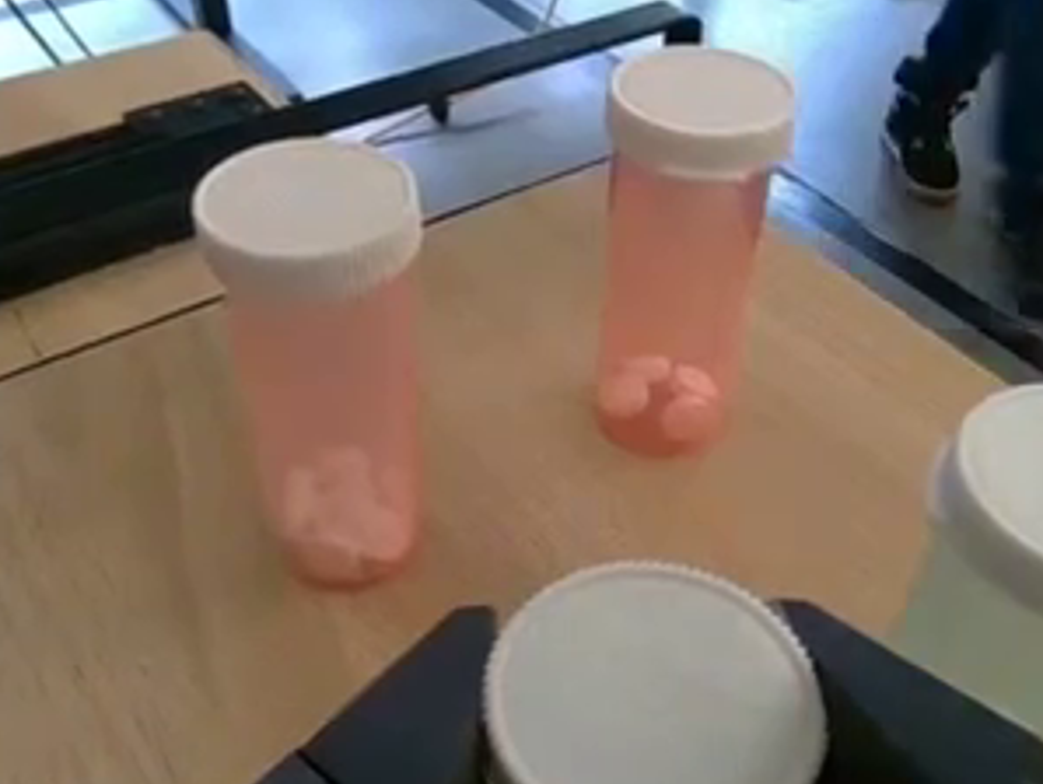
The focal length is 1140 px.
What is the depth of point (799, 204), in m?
2.04
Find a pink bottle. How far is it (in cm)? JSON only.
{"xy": [309, 204], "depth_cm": 13.4}
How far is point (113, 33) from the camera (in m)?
2.36
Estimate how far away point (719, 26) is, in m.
2.53
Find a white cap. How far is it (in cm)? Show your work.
Location: (649, 684)
Endpoints: (488, 731), (824, 731)
Span in the image = 824 − 488 = 336 px
True span ≈ 2.5 cm
Depth = focal length × true span ÷ span in the image = 1140 × 2.5 ÷ 336 = 8.5 cm
